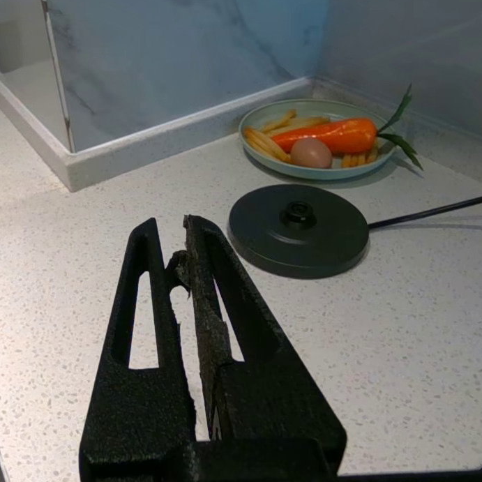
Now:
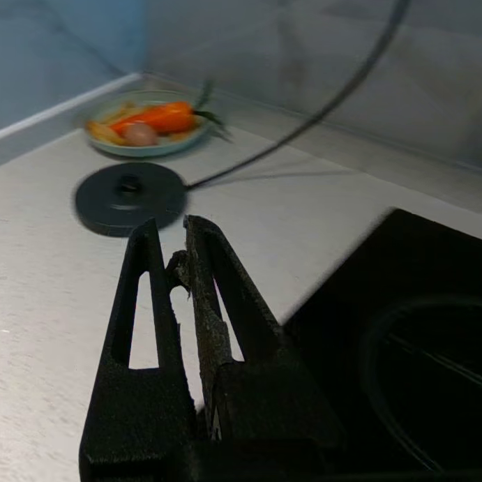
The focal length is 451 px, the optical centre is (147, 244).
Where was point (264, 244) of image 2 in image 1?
[475, 321]
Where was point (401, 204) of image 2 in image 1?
out of view
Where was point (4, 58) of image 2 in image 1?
[171, 49]
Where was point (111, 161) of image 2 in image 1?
[273, 179]
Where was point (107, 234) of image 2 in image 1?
[262, 268]
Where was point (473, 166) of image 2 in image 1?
out of view
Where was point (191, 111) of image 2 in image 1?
[376, 132]
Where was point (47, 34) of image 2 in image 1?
[221, 26]
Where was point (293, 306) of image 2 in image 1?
out of view
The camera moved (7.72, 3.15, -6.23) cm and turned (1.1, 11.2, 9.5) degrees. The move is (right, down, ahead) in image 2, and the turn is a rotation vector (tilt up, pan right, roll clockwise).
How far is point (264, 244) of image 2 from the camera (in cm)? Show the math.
Same point in image 1: (475, 321)
Lens distortion: small
Without the rotation = (475, 321) rotated by (-1.1, -11.2, -9.5) degrees = (364, 278)
Disparity in x = 364 - 264 = 100 px
Pixels from centre = 364 - 147 = 217 px
Depth = (focal length * move right - pixels from centre * move ahead) / disparity = (451 * 7.72 - 217 * (-6.23)) / 100 = (3481.72 - (-1351.91)) / 100 = 4833.63 / 100 = 48.3 cm
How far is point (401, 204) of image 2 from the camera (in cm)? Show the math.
Same point in image 1: out of view, so can't triangulate
Estimated depth: about 50.7 cm
